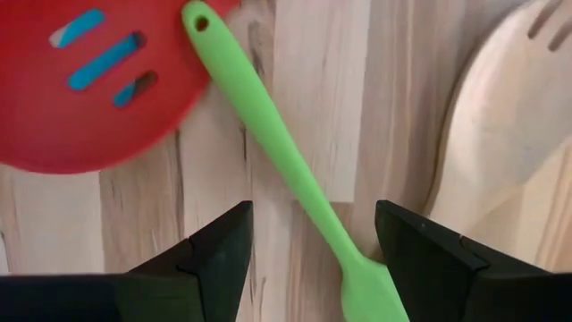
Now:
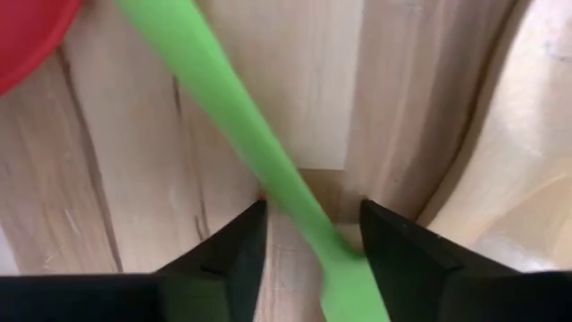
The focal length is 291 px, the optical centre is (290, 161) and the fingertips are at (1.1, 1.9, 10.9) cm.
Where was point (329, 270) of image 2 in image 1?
[348, 273]
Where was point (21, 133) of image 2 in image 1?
[137, 179]
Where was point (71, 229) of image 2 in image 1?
[153, 250]
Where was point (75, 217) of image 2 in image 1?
[158, 240]
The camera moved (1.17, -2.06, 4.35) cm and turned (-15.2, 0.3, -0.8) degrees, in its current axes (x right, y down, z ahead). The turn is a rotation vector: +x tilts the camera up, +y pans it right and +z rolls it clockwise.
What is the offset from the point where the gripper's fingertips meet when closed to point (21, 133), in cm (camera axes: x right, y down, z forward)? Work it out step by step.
In image 1: (137, 179)
Lens distortion: small
Without the rotation = (137, 179) rotated by (15.2, -0.3, 0.8) degrees = (132, 99)
Parallax in x = 132 - 21 = 111 px
Pixels from centre = 132 - 290 = -158 px
Depth = (focal length * move right - pixels from centre * move ahead) / parallax = (291 * 1.17 - (-158) * 4.35) / 111 = (340.47 - (-687.3)) / 111 = 1027.77 / 111 = 9.3 cm
Right of the camera = (x - centre x) * depth / focal length = (21 - 290) * 9.3 / 291 = -8.6 cm
Down from the camera = (y - centre y) * depth / focal length = (133 - 161) * 9.3 / 291 = -0.9 cm
Offset = (right, down, depth) - fingertips = (-8.6, -0.9, 9.3) - (1.1, 1.9, 10.9) = (-9.7, -2.8, -1.6) cm
Is that point where the fingertips would close? no
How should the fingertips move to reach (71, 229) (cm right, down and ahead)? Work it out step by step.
In image 1: (153, 250)
Lens distortion: small
Without the rotation = (153, 250) rotated by (15.2, -0.3, 0.8) degrees = (156, 168)
Parallax in x = 156 - 71 = 85 px
Pixels from centre = 156 - 290 = -134 px
Depth = (focal length * move right - pixels from centre * move ahead) / parallax = (291 * 1.17 - (-134) * 4.35) / 85 = (340.47 - (-582.9)) / 85 = 923.37 / 85 = 10.9 cm
Right of the camera: about -8.4 cm
Down from the camera: about 2.6 cm
Offset = (right, down, depth) - fingertips = (-8.4, 2.6, 10.9) - (1.1, 1.9, 10.9) = (-9.5, 0.7, 0.0) cm
Is that point where the fingertips would close? no
